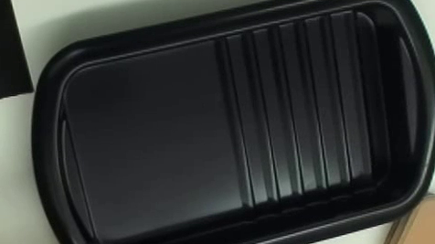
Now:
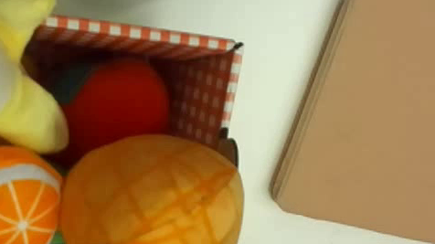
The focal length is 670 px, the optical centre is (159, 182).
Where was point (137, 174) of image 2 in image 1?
out of view
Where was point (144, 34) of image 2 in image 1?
out of view
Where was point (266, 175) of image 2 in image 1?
out of view
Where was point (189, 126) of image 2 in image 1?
out of view
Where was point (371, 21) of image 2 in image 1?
out of view
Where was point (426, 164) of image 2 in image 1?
out of view
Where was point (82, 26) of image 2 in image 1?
out of view
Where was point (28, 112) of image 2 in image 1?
out of view
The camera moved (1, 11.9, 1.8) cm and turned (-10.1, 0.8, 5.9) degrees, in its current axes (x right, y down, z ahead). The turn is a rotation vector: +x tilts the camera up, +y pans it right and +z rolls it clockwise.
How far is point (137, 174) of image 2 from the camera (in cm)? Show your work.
Match in image 1: out of view, so can't triangulate
Estimated depth ≈ 29.4 cm
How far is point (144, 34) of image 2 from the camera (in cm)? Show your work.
Match in image 1: out of view, so can't triangulate
Estimated depth ≈ 34.2 cm
